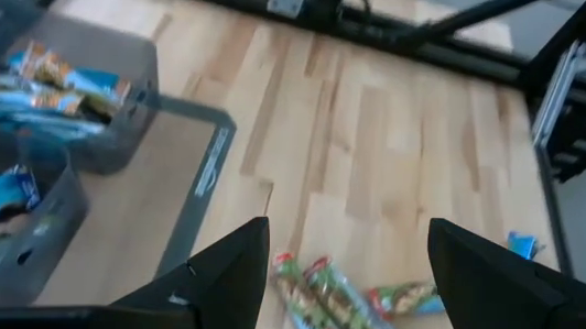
Question: Given the point at 241,41 and the point at 46,56, return the one closer to the camera.
Answer: point at 46,56

Question: What distance is there between the point at 170,192 and the point at 46,56 (m)?
Answer: 0.197

Question: Compared with the point at 161,145, is the point at 318,318 closer to the camera? True or false?
Answer: true

Question: Who is nearer to the camera, the point at 170,192 or the point at 456,114?
Answer: point at 170,192

Question: What distance is the point at 105,57 from the camera at (m)?
Answer: 0.419

Question: Distance of the point at 161,145 relative to the point at 456,114 (m)?
Answer: 0.412

